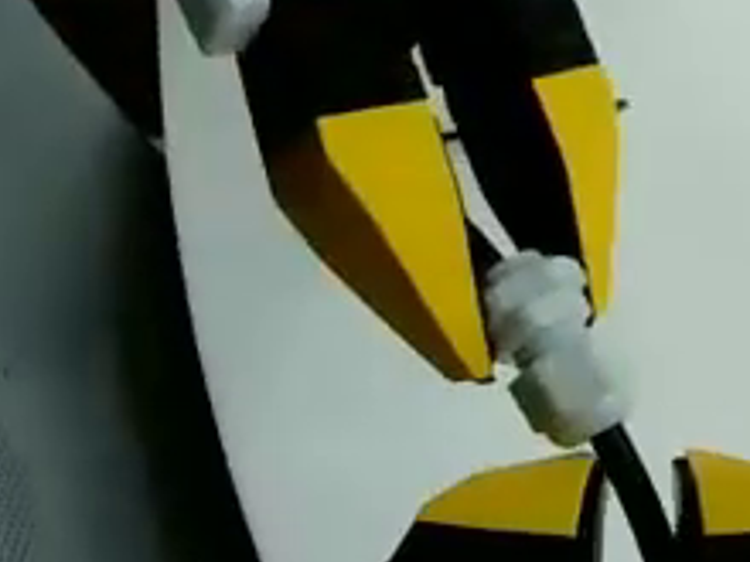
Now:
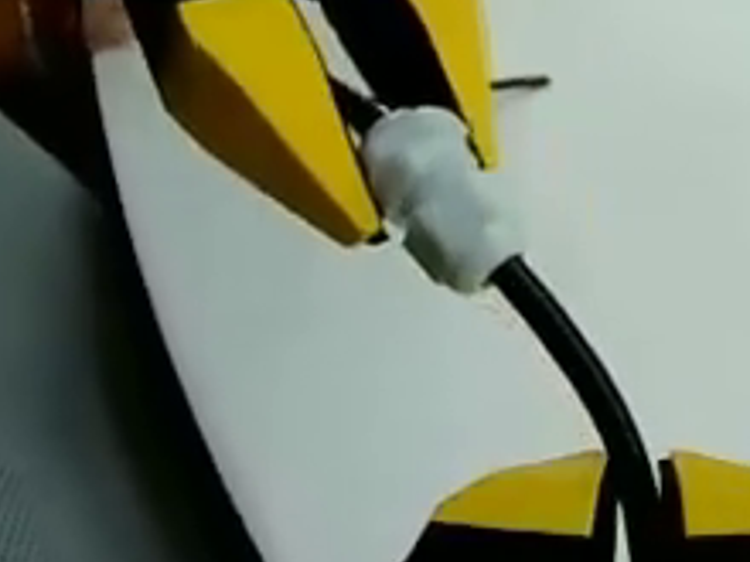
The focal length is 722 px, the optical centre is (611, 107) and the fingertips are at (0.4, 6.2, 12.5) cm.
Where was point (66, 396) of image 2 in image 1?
[81, 359]
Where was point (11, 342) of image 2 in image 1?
[34, 285]
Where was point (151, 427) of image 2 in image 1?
[162, 396]
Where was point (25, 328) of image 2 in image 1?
[50, 271]
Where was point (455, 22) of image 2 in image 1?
[595, 169]
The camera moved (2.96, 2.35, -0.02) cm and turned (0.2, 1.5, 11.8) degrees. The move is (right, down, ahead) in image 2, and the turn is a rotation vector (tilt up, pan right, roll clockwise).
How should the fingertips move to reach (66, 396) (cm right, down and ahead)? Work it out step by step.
In image 1: (81, 359)
Lens distortion: too large to triangulate
Depth ≈ 22.2 cm
Right of the camera ≈ -23.0 cm
Down from the camera ≈ 12.2 cm
From the fingertips = (right, down, depth) − fingertips = (-23.0, 12.2, 22.2) − (0.4, 6.2, 12.5) = (-23.4, 6.0, 9.7) cm
Would closing now pinch that exact spot? no
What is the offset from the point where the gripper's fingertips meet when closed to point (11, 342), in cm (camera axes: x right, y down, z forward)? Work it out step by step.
In image 1: (34, 285)
Lens distortion: too large to triangulate
Depth ≈ 20.6 cm
Right of the camera ≈ -24.4 cm
Down from the camera ≈ 9.5 cm
From the fingertips = (right, down, depth) − fingertips = (-24.4, 9.5, 20.6) − (0.4, 6.2, 12.5) = (-24.8, 3.3, 8.1) cm
Would closing now pinch that exact spot? no
